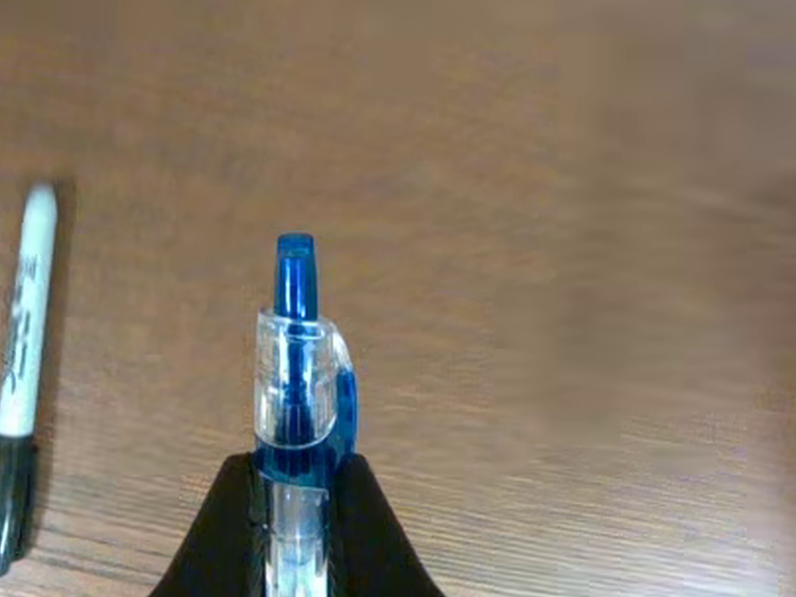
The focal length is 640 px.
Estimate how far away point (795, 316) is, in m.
0.239
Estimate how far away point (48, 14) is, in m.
0.238
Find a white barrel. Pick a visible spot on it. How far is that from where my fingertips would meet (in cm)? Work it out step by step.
Where the fingertips would meet: at (301, 489), depth ≈ 9.5 cm
White barrel: at (18, 381), depth ≈ 22.7 cm
Forward = object depth - fingertip depth = 22.7 - 9.5 = 13.2 cm
Right of the fingertips ≈ -10.2 cm
Down from the fingertips ≈ 0.8 cm
Straight-line distance = √(forward² + right² + down²) = √(13.2² + (-10.2)² + 0.8²) = 16.7 cm
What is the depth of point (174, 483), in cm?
23.6
